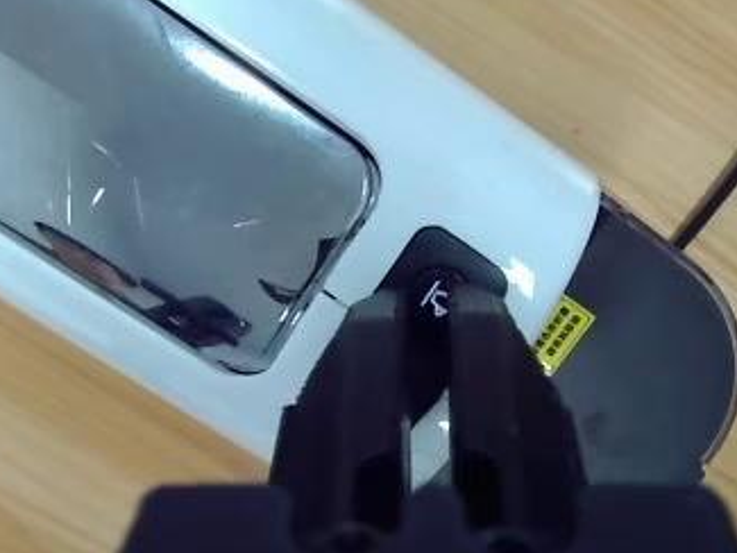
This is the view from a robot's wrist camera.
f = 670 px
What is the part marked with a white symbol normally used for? It looks like a button, which is normally pressed to operate the device.
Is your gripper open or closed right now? Slightly open
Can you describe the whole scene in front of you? I see a white device with a shiny, mirror-like panel and a dark, rounded section at one end, resting on a light wood-grain surface. My black gripper fingers are over a dark control marked with a white symbol. A small yellow label is stuck on the dark section.
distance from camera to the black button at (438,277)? Depth: 12.2 cm.
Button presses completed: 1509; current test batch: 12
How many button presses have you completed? I have completed 1509 button presses.
